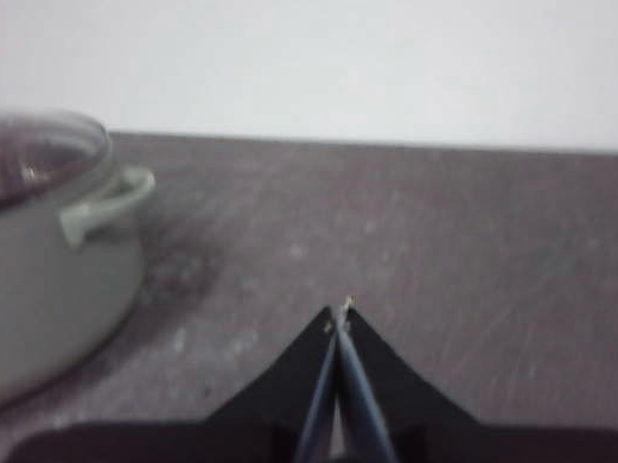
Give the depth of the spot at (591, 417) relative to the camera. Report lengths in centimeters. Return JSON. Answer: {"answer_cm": 31.0}
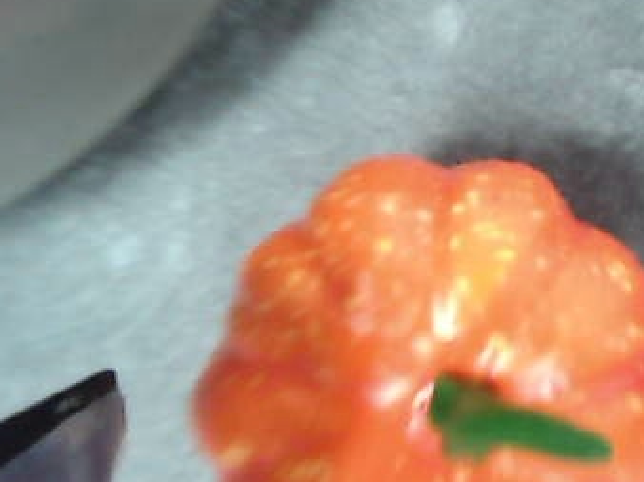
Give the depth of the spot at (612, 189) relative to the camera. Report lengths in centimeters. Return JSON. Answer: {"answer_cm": 17.7}
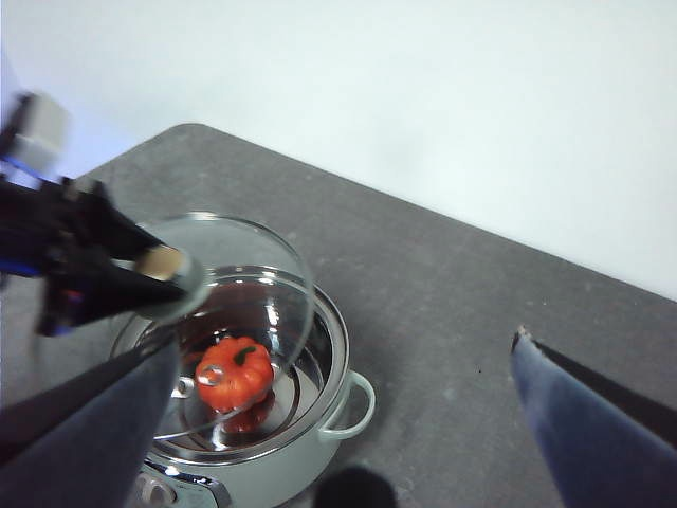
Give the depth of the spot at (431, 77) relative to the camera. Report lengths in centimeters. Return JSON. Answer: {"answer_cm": 73.3}
